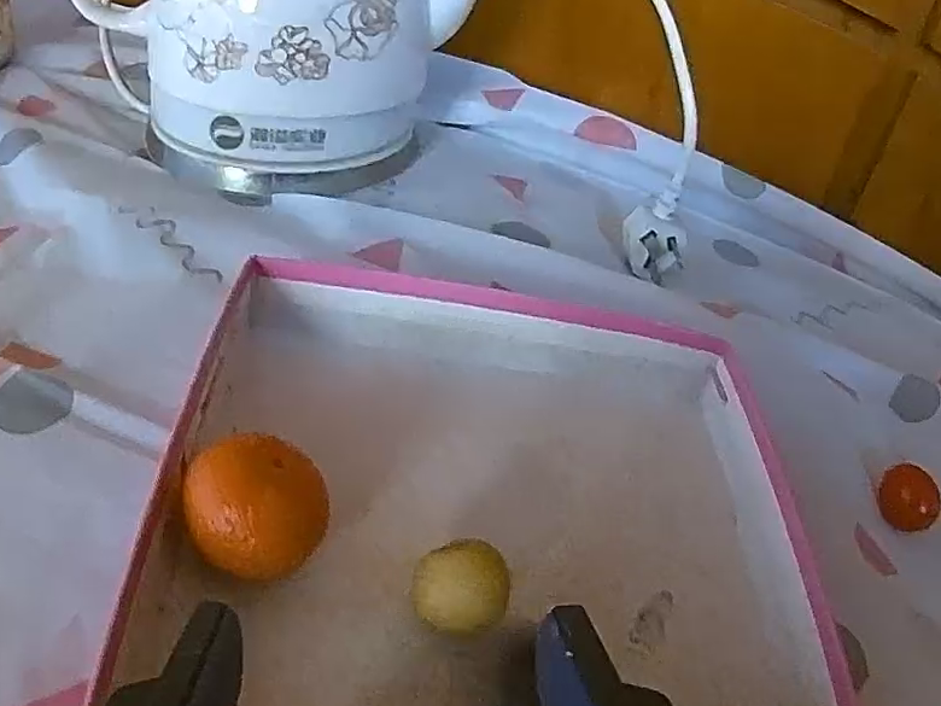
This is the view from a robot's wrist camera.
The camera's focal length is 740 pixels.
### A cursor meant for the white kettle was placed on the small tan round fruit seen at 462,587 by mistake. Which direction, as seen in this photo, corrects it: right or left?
left

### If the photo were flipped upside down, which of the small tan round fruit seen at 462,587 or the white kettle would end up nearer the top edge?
the small tan round fruit

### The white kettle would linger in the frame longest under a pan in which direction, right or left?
left

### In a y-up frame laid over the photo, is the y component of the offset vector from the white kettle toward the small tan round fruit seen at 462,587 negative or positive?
negative

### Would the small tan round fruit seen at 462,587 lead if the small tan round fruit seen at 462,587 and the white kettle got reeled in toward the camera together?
yes

